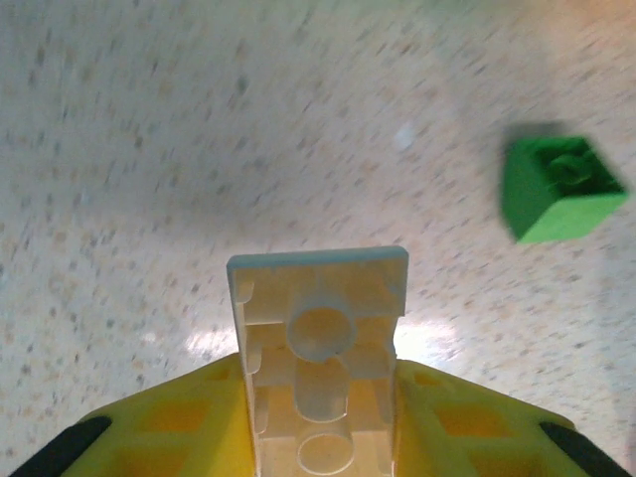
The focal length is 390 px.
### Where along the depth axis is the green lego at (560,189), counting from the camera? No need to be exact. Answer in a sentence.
From where the picture was taken, the green lego at (560,189) is about 14 cm away.

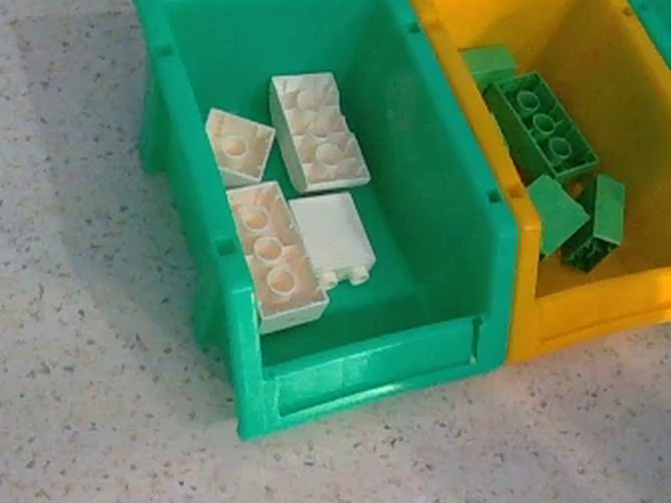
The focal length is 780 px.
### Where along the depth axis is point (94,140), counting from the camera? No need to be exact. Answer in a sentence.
From where the picture was taken, point (94,140) is about 37 cm away.

